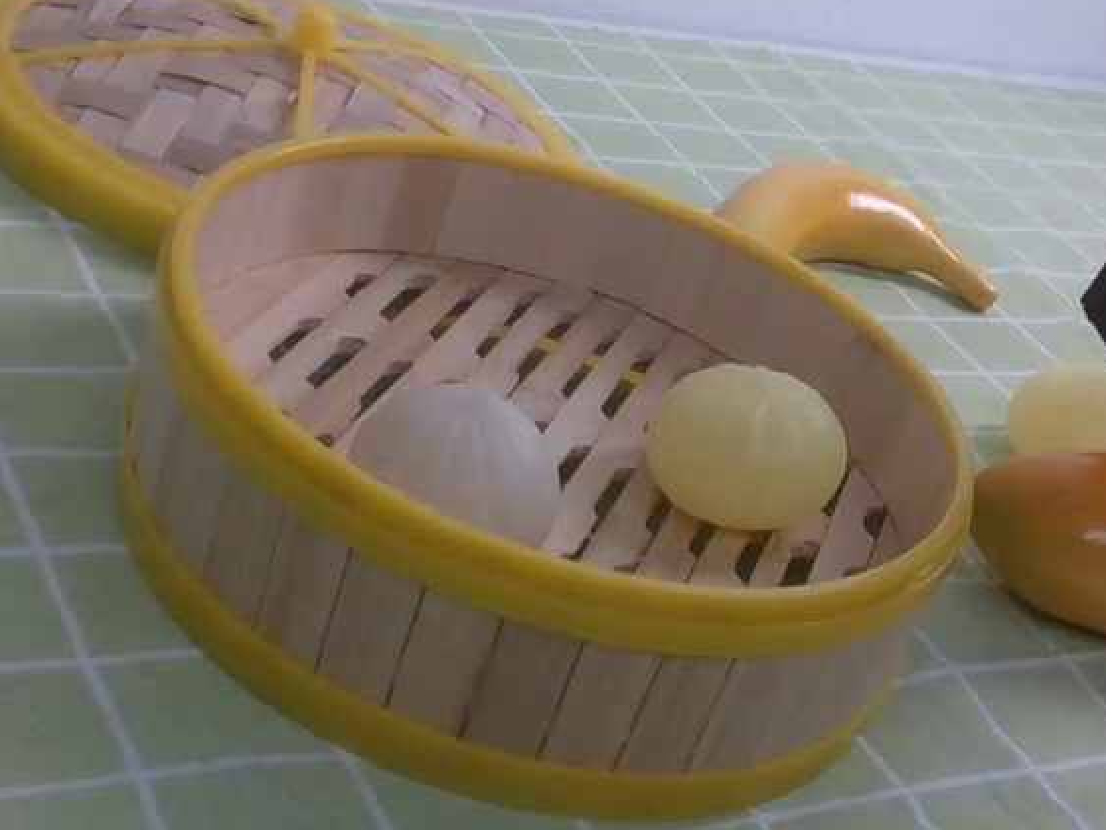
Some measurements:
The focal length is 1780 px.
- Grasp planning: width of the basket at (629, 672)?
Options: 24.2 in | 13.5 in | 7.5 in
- 7.5 in
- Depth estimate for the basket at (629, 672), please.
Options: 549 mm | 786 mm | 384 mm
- 384 mm
